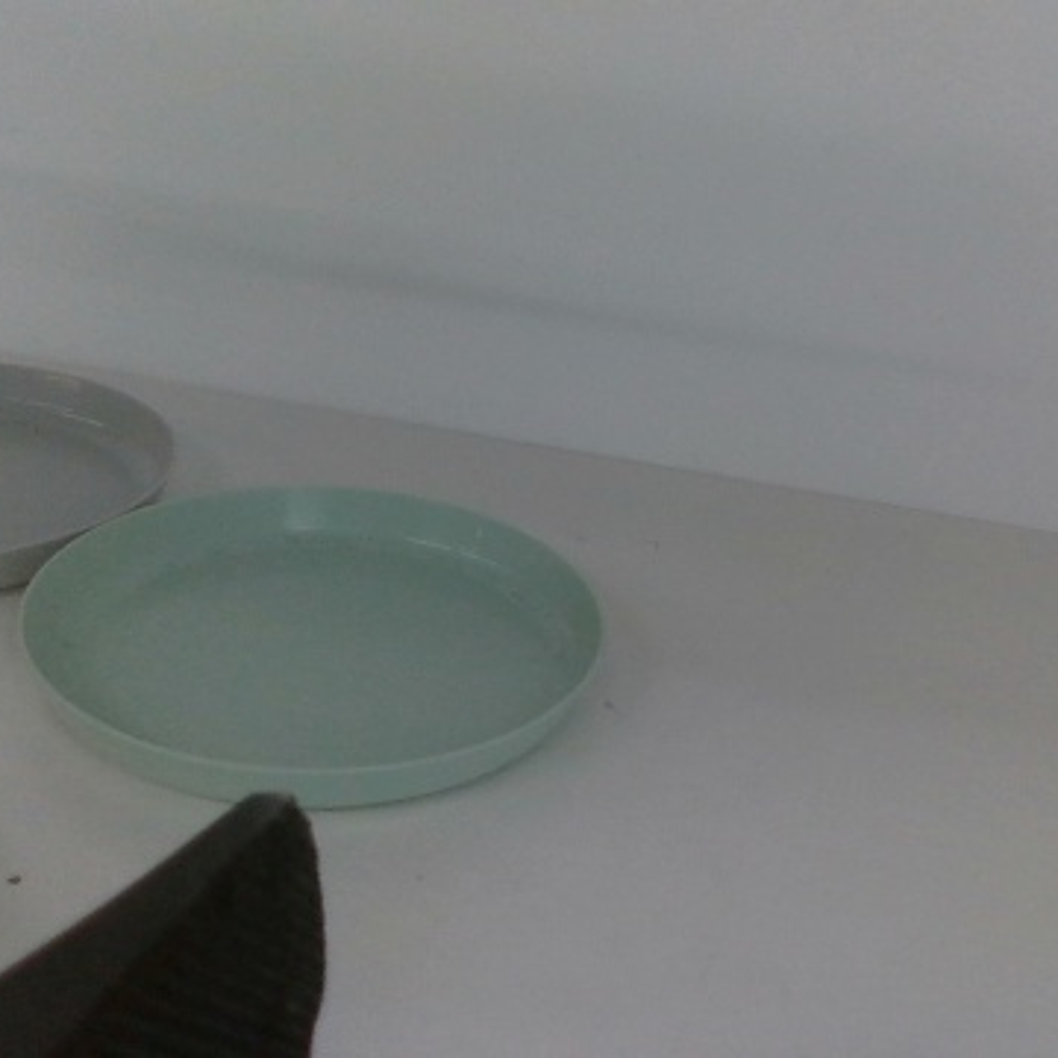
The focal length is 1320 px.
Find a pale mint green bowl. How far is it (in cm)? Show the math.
Location: (324, 645)
Endpoints: (27, 648), (601, 648)
Size in pixels = 601 - 27 = 574 px
Real size: about 17.9 cm
Distance = focal length * real size / size in pixels = 1320 * 17.9 / 574 = 41.2 cm
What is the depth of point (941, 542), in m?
0.613
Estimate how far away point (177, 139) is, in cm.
60.6
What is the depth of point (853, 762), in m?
0.436
